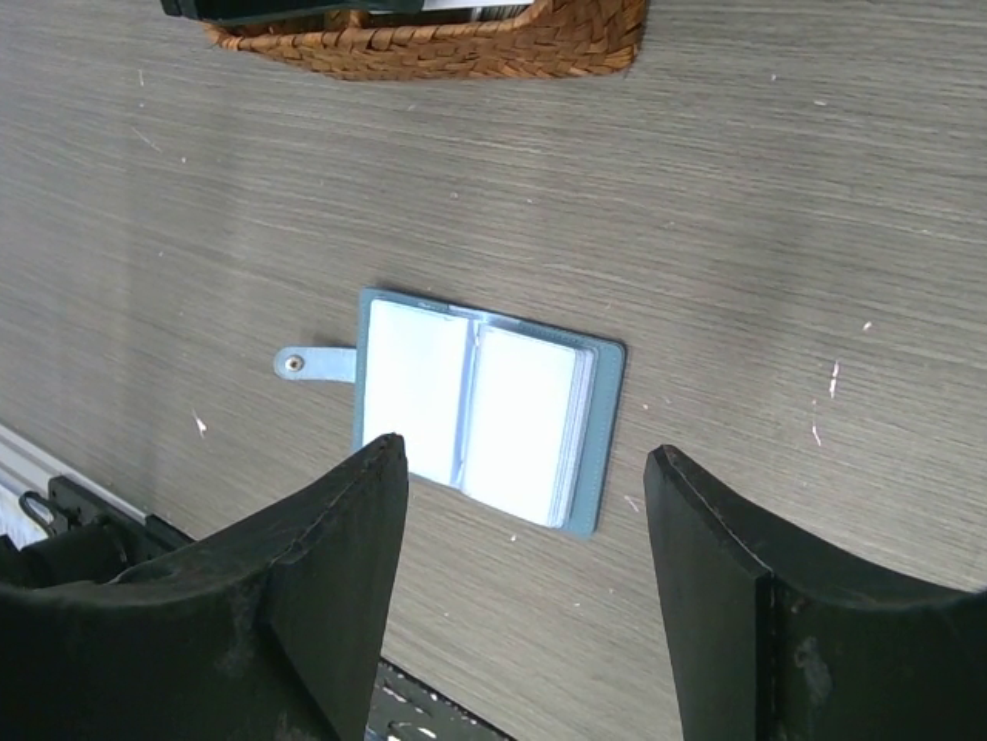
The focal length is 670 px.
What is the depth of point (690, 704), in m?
0.10
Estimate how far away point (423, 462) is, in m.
0.38
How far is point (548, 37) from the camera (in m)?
0.25
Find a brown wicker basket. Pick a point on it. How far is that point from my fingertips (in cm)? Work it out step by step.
Where the fingertips would meet: pixel (525, 449), depth ≈ 14.9 cm
Brown wicker basket: pixel (574, 37), depth ≈ 25.8 cm
Ahead = object depth - fingertip depth = 25.8 - 14.9 = 10.9 cm
Right of the fingertips ≈ 1.7 cm
Down from the fingertips ≈ -14.7 cm
Distance = √(ahead² + right² + down²) = √(10.9² + 1.7² + (-14.7)²) = 18.4 cm
